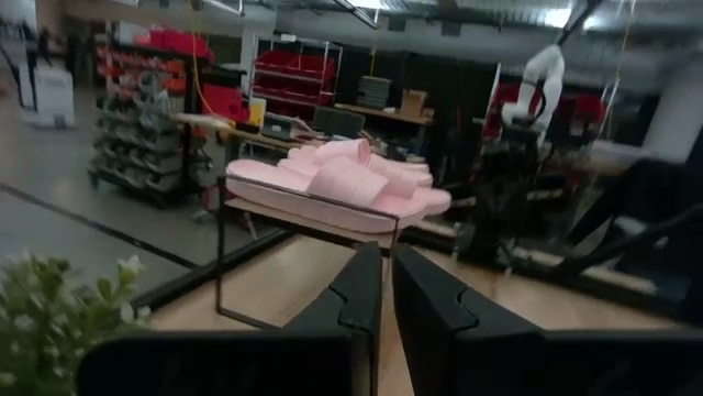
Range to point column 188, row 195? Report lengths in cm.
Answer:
313.3 centimetres.
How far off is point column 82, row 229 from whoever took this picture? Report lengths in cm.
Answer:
235.3 centimetres.
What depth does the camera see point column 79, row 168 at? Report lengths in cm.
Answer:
347.4 centimetres.
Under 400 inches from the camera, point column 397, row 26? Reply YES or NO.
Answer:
YES.
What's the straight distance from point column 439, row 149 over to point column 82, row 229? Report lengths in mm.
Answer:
3686 millimetres.
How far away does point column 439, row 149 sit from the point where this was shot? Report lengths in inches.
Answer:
176.1 inches.
